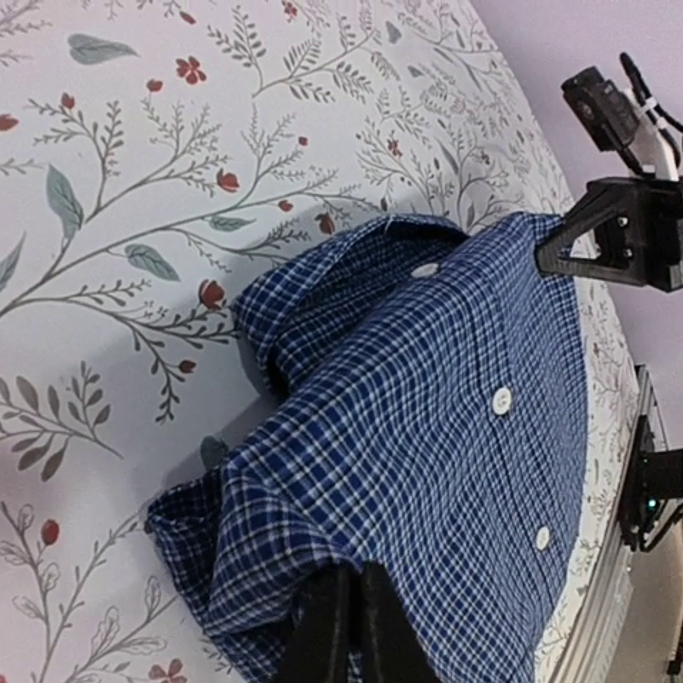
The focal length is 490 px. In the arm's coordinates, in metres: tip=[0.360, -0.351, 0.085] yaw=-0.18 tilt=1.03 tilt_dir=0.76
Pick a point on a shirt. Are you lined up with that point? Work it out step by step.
Shirt: at (417, 345)
Where the gripper would land if it went straight down: (295, 569)
Offset right in the image ≈ 0.059 m
Offset up in the image ≈ 0.072 m
Image right, in the arm's axes = (cos(yaw), sin(yaw)) = (cos(-0.18), sin(-0.18)) = (0.984, -0.179)
Image up, in the arm's axes = (-sin(yaw), cos(yaw)) = (0.179, 0.984)
Move = offset right × image right + offset up × image up = 0.059 × (0.984, -0.179) + 0.072 × (0.179, 0.984) = (0.071, 0.060) m
Target = tip + move = (0.360, -0.351) + (0.071, 0.060) = (0.431, -0.291) m
Distance to move = √(0.071² + 0.060²) = 0.093 m
Lined up (within 0.02 m)? 0.093 ≥ 0.02, so no
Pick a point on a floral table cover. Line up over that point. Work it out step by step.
Floral table cover: at (116, 160)
Where the gripper would land if it went straight down: (295, 569)
Offset right in the image ≈ -0.047 m
Offset up in the image ≈ 0.134 m
Image right, in the arm's axes = (cos(yaw), sin(yaw)) = (cos(-0.18), sin(-0.18)) = (0.984, -0.179)
Image up, in the arm's axes = (-sin(yaw), cos(yaw)) = (0.179, 0.984)
Move = offset right × image right + offset up × image up = -0.047 × (0.984, -0.179) + 0.134 × (0.179, 0.984) = (-0.022, 0.140) m
Target = tip + move = (0.360, -0.351) + (-0.022, 0.140) = (0.338, -0.211) m
Distance to move = √((-0.022)² + 0.140²) = 0.142 m
Already lined up (within 0.02 m)? 0.142 ≥ 0.02, so no
